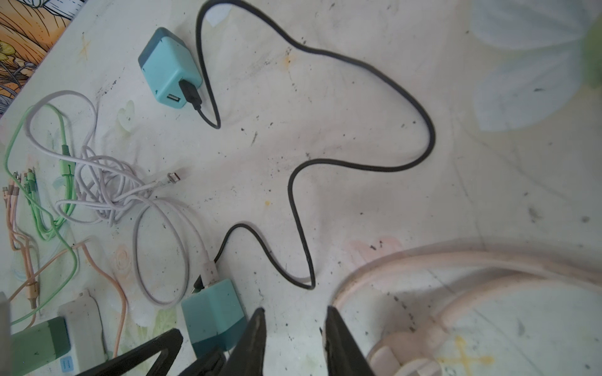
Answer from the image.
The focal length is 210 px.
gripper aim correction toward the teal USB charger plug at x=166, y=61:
Left by 104 millimeters and up by 104 millimeters
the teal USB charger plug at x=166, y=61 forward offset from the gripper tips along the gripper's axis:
144 millimeters
